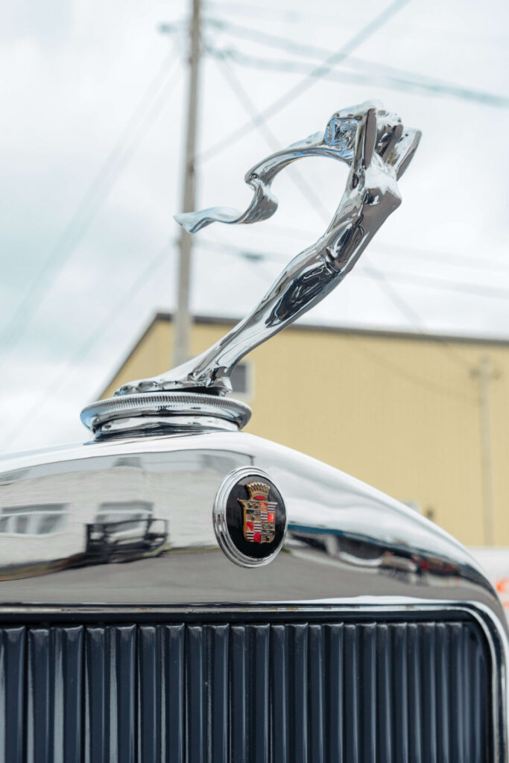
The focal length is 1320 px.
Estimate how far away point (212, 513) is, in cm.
57.9
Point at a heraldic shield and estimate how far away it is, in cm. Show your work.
Pixel: (258, 514)
Edges: (257, 482), (260, 542)
Size in the image = √((260 - 257)² + (542 - 482)²) = 60 px
Actual size ≈ 2.7 cm
Distance from the camera = focal length · actual size / size in the image = 1320 · 2.7 / 60 = 59.4 cm
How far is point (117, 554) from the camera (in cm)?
56.8
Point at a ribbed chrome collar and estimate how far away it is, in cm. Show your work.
Pixel: (163, 414)
Edges: (81, 416), (250, 411)
Size in the image = √((250 - 81)² + (416 - 411)²) = 169 px
Actual size ≈ 7.9 cm
Distance from the camera = focal length · actual size / size in the image = 1320 · 7.9 / 169 = 61.7 cm
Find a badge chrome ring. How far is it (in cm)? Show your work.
Pixel: (223, 520)
Edges: (236, 469), (246, 566)
Size in the image = √((246 - 236)² + (566 - 469)²) = 98 px
Actual size ≈ 4.3 cm
Distance from the camera = focal length · actual size / size in the image = 1320 · 4.3 / 98 = 57.9 cm
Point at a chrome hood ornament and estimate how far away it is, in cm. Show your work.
Pixel: (306, 271)
Edges: (95, 426), (400, 120)
Size in the image = √((400 - 95)² + (426 - 120)²) = 432 px
Actual size ≈ 20.3 cm
Distance from the camera = focal length · actual size / size in the image = 1320 · 20.3 / 432 = 62.0 cm
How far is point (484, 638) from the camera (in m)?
0.66
